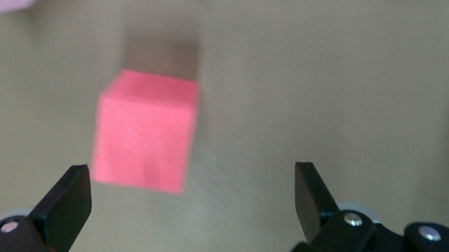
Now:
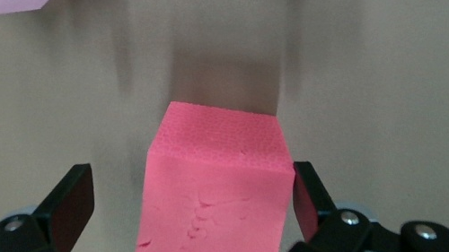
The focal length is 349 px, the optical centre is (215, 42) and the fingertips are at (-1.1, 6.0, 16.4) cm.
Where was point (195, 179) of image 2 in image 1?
[131, 115]
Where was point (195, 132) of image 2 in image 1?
[136, 88]
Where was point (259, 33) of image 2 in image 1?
[182, 22]
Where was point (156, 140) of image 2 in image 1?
[109, 92]
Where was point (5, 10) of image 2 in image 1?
[4, 10]
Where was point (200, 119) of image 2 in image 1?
[141, 81]
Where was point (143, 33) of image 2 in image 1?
[102, 23]
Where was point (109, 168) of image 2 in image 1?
[81, 119]
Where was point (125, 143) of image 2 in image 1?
[92, 101]
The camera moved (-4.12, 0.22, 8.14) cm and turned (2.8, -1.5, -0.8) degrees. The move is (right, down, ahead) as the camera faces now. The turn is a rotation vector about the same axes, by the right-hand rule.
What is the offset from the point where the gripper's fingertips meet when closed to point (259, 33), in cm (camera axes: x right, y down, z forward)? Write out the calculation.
In image 1: (182, 22)
Lens distortion: small
Corrected for the turn = (182, 22) rotated by (-2.8, 1.5, 0.8) degrees = (191, 39)
Disparity in x = 191 − 259 = -68 px
Pixels from centre = 191 − 215 = -24 px
Depth = (focal length × move right − pixels from centre × move ahead) / disparity = (349 × (-4.12) − (-24) × 8.14) / (-68) = (-1437.88 − (-195.36)) / (-68) = -1242.52 / (-68) = 18.3 cm
Right of the camera = (x − centre x) × depth / focal length = (259 − 215) × 18.3 / 349 = 2.3 cm
Down from the camera = (y − centre y) × depth / focal length = (33 − 42) × 18.3 / 349 = -0.5 cm
From the fingertips = (right, down, depth) − fingertips = (2.3, -0.5, 18.3) − (-1.1, 6.0, 16.4) = (3.4, -6.5, 1.9) cm
Is that point where the fingertips would close? no
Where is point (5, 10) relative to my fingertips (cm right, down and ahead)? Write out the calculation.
In image 1: (4, 10)
Lens distortion: small, but there's too little parallax to triangulate reliably
Depth ≈ 15.6 cm
Right of the camera = (x − centre x) × depth / focal length = (5 − 215) × 15.6 / 349 = -9.4 cm
Down from the camera = (y − centre y) × depth / focal length = (10 − 42) × 15.6 / 349 = -1.4 cm
From the fingertips = (right, down, depth) − fingertips = (-9.4, -1.4, 15.6) − (-1.1, 6.0, 16.4) = (-8.3, -7.4, -0.8) cm
Is that point where the fingertips would close? no
